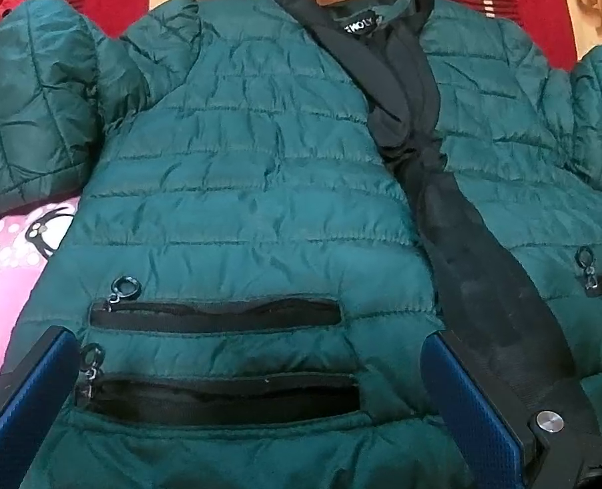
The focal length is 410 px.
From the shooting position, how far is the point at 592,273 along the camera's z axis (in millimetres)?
208

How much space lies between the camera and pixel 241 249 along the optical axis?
0.204 meters

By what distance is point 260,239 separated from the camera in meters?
0.210

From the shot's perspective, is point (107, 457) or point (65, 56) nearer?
point (107, 457)

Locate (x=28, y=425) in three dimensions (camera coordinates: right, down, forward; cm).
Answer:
(-6.1, 4.3, 7.2)

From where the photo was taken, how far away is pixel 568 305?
18.7cm

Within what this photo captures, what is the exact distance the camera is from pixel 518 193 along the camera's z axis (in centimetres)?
27.0

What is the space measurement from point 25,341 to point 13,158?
145mm

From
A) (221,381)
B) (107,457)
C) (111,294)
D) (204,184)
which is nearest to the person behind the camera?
(107,457)

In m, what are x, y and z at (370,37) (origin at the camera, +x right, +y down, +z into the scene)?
(0.072, -0.200, 0.362)

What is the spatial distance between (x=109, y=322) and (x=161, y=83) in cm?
21.6

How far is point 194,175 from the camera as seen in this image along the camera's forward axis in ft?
0.812

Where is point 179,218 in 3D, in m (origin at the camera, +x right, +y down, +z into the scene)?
(-0.066, -0.014, 0.218)

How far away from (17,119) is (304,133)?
0.211 m

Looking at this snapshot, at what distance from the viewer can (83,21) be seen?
25.7 centimetres

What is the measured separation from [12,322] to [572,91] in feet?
1.714

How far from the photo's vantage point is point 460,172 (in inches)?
11.36

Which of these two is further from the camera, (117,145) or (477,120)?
(477,120)

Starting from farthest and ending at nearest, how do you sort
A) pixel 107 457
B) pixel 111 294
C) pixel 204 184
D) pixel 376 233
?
pixel 204 184
pixel 376 233
pixel 111 294
pixel 107 457

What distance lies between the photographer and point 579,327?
0.578 feet

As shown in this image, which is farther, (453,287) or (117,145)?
(117,145)

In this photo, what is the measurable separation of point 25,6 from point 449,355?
1.180ft

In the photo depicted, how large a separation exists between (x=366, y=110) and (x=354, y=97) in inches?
0.69
